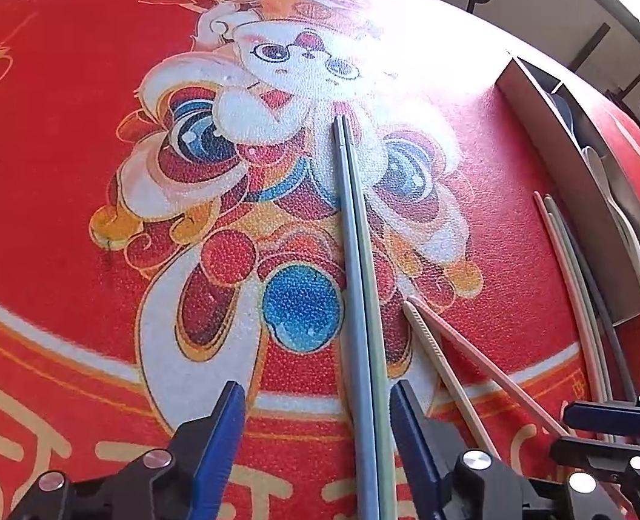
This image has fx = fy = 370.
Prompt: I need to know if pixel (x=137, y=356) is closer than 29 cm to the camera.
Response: yes

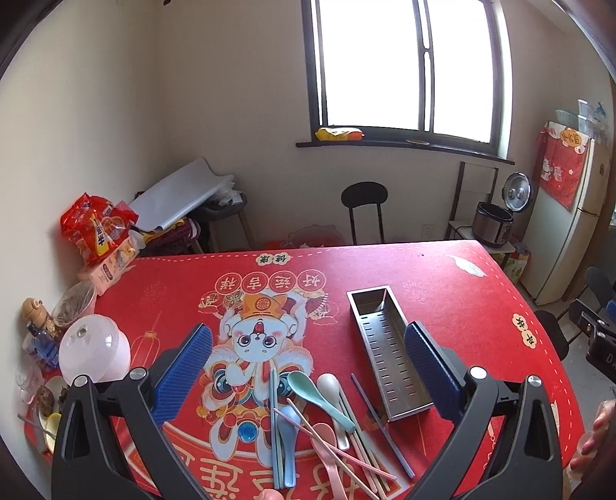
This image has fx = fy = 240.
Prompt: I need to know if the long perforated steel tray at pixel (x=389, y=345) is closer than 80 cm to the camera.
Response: yes

